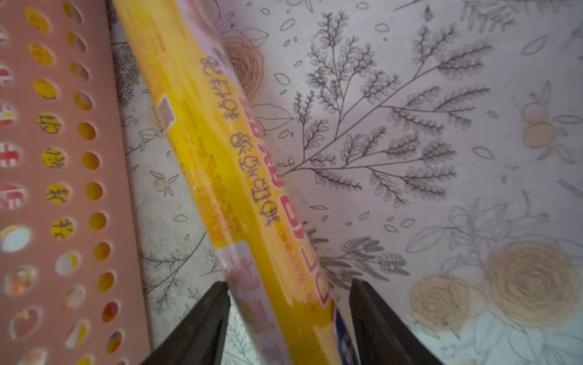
Figure out the distance from the fingertips to the yellow plastic-wrap roll.
Options: 1.2cm | 2.4cm
2.4cm
